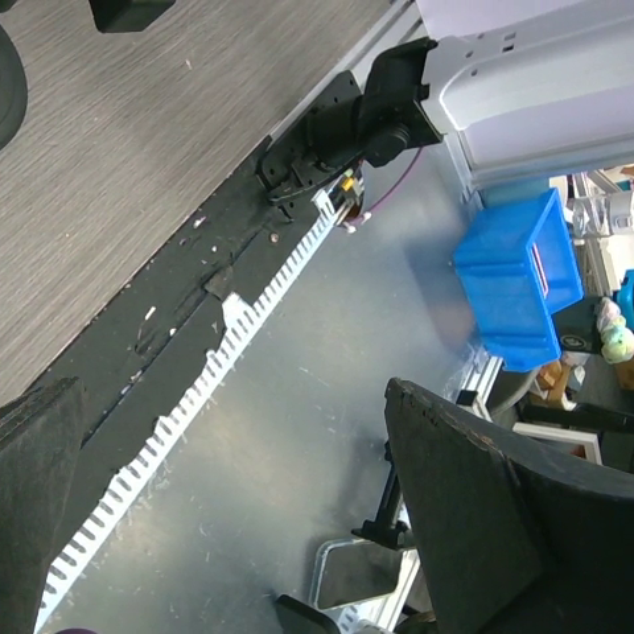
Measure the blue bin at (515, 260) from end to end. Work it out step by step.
Physical span ≈ 25.4 cm
Edge pixels: (499, 204), (545, 363)
Span in the image = √((545 − 499)² + (363 − 204)²) = 166 px
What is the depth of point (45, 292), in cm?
36.9
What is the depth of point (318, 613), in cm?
50.6
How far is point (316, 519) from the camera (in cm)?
56.9
